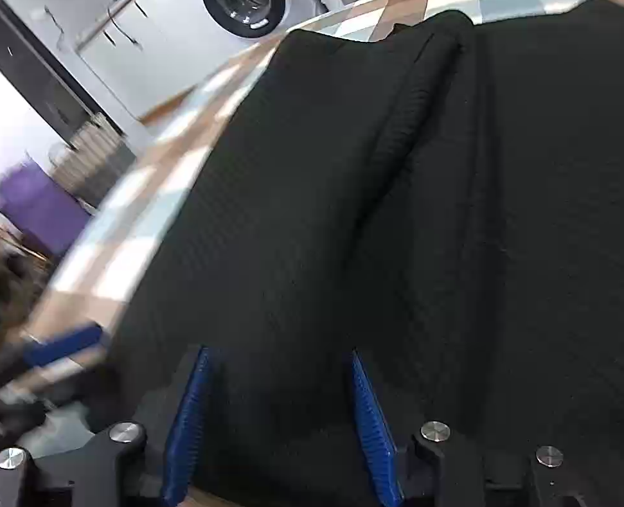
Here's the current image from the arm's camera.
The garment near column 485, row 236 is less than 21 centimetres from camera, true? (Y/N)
Y.
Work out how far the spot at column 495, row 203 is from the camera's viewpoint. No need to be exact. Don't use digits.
Fifteen centimetres.
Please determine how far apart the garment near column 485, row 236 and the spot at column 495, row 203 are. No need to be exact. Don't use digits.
Two centimetres.
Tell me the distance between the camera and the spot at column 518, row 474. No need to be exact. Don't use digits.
Seven centimetres.
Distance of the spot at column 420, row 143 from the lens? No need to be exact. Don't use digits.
Nineteen centimetres.
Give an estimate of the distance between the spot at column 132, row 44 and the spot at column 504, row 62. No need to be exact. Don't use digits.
Two hundred seventy-eight centimetres.
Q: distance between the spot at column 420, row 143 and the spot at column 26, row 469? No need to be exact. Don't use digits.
Twenty centimetres.
